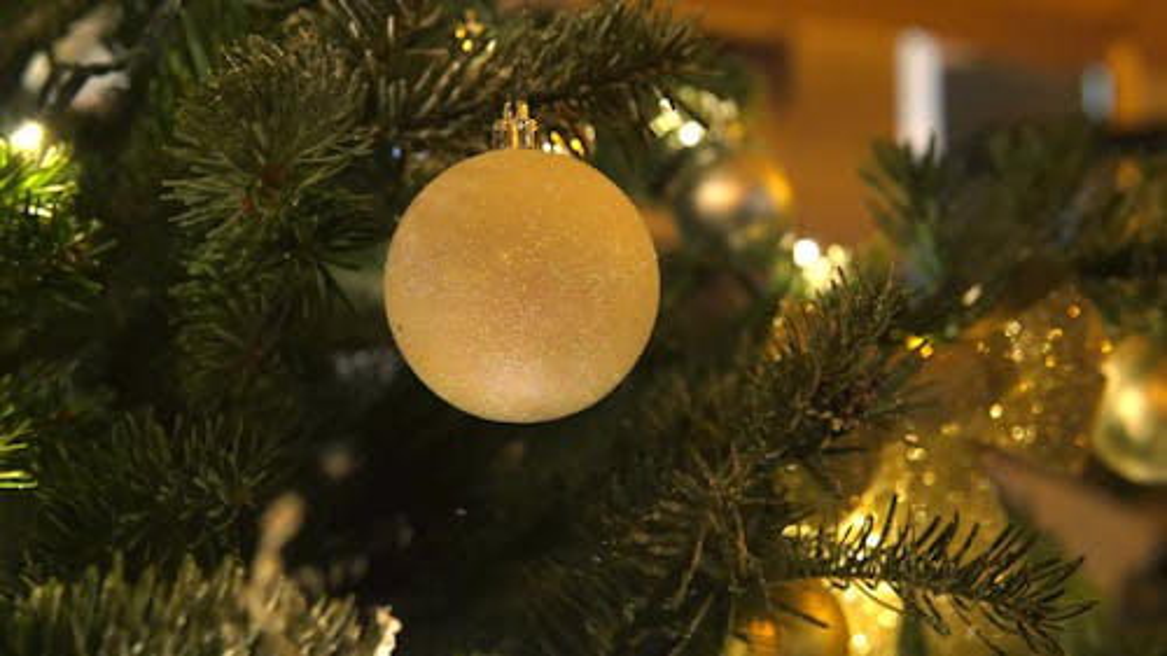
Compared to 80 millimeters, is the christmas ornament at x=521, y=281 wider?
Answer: No.
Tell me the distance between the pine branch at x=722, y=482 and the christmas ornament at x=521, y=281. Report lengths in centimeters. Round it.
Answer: 7 centimeters.
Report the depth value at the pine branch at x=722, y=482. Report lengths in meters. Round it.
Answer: 0.48 meters.
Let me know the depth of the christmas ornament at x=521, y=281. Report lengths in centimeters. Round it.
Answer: 45 centimeters.
